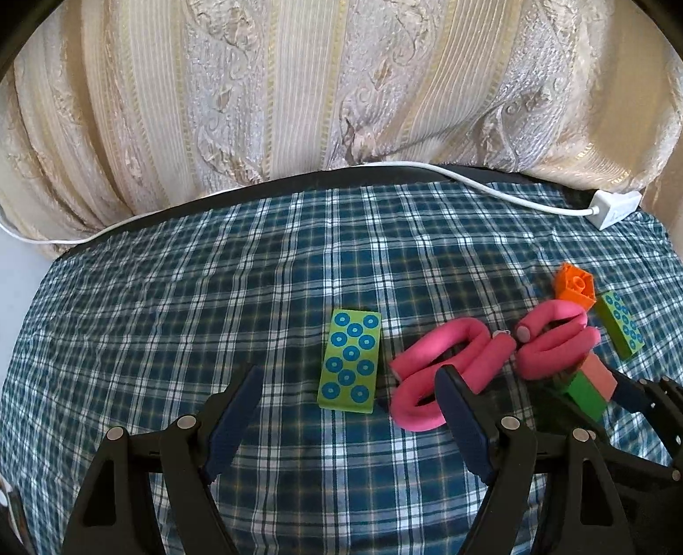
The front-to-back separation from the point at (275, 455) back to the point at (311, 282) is 3.2 inches.
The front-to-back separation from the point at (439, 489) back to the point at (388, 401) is 1.5 inches.
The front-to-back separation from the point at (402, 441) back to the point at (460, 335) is 1.0 inches.
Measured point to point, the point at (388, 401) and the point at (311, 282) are 4.1 inches apart.
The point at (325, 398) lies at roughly 5.2 inches from the camera.
